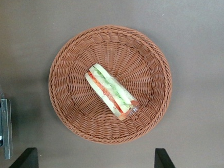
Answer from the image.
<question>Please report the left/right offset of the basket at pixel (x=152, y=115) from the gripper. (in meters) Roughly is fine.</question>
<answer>0.11 m right.</answer>
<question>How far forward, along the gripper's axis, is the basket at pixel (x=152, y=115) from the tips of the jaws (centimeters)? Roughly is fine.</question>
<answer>Roughly 33 cm.</answer>
